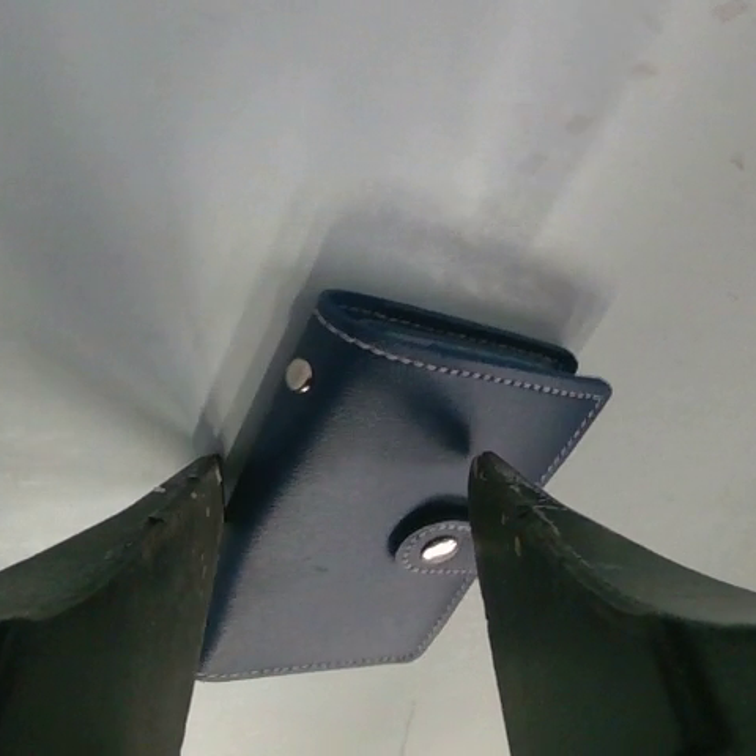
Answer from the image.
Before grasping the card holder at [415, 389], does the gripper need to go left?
No.
